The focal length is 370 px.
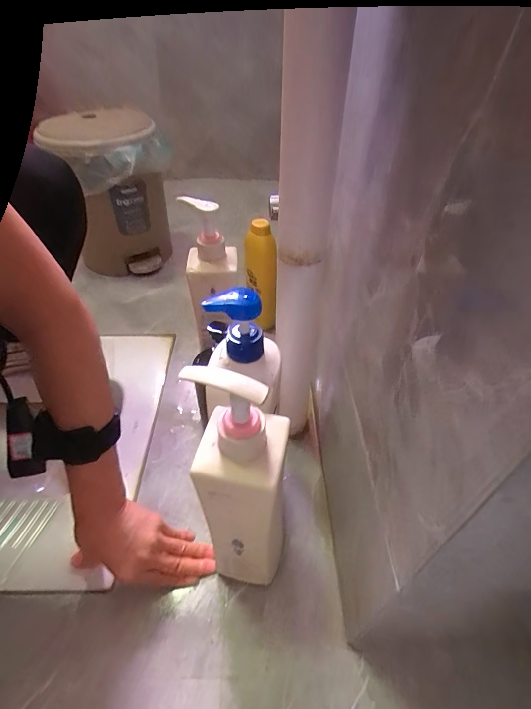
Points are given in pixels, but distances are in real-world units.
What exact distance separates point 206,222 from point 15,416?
29.6cm

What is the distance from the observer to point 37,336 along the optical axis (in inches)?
11.86

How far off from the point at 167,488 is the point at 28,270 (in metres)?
0.33

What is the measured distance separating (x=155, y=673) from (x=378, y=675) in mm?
211

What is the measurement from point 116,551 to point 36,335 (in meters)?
0.22

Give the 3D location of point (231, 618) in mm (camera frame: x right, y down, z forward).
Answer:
(-36, 272, 384)

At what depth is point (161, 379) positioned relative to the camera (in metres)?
0.66

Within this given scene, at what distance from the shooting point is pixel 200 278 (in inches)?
18.84

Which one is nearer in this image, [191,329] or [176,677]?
[176,677]

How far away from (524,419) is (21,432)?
378mm

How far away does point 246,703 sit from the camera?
0.34m

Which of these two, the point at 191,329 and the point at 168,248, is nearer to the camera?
the point at 191,329

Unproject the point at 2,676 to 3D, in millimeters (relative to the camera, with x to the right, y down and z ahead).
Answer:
(-249, 304, 352)

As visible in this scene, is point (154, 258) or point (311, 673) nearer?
point (311, 673)

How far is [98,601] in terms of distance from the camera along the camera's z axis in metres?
0.40

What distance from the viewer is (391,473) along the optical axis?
25.4 centimetres

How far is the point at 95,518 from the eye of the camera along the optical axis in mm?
371

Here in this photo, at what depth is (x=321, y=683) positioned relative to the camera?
1.143 feet

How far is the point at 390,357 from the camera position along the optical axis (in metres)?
0.25

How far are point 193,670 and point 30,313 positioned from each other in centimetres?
35.8

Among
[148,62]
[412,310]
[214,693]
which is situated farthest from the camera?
[148,62]

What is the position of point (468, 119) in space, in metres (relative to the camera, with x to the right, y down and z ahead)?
(0.089, -0.102, 0.162)

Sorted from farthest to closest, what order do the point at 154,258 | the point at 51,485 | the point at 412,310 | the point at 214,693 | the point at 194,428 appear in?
the point at 154,258 → the point at 51,485 → the point at 194,428 → the point at 214,693 → the point at 412,310
